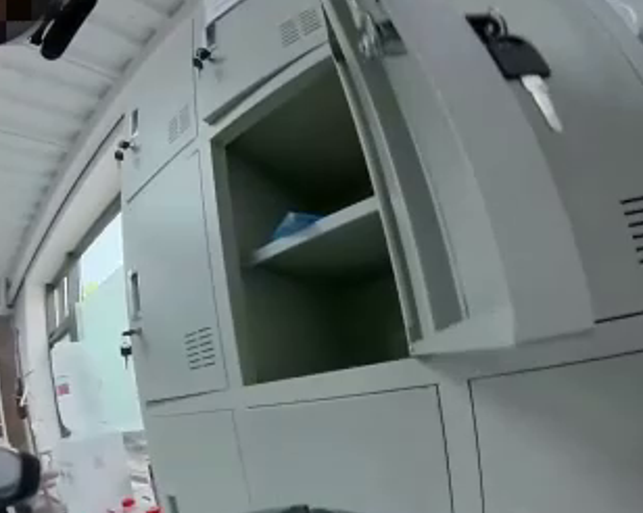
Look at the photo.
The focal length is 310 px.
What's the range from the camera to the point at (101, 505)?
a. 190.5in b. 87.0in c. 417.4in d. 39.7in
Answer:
d. 39.7in
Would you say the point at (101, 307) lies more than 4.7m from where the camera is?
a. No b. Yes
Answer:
a. No
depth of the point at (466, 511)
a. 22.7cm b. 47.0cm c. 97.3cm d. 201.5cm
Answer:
a. 22.7cm
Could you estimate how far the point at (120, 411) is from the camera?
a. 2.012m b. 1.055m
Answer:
a. 2.012m
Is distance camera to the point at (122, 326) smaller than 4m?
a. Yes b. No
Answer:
a. Yes
